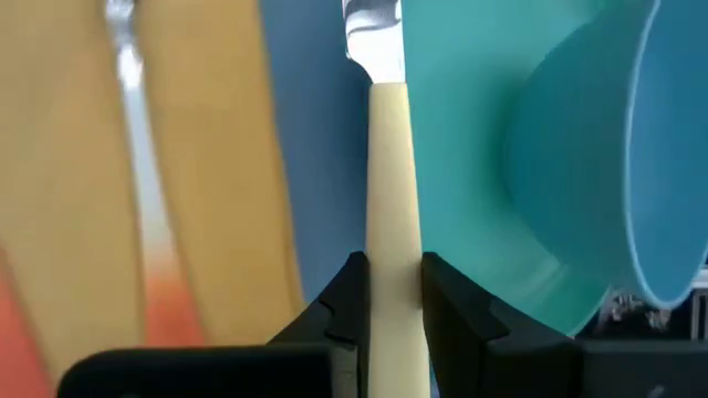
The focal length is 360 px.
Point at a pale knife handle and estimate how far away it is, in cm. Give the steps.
Position in the image: (399, 372)
Edges: (366, 241), (419, 240)
Span in pixels = sqrt((419 - 366)^2 + (241 - 240)^2) = 53 px
Physical span ≈ 1.5 cm
Depth = focal length * physical span / span in pixels = 360 * 1.5 / 53 = 10.2 cm
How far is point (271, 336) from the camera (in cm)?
15.5
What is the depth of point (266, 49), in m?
0.145
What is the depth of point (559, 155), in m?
0.159
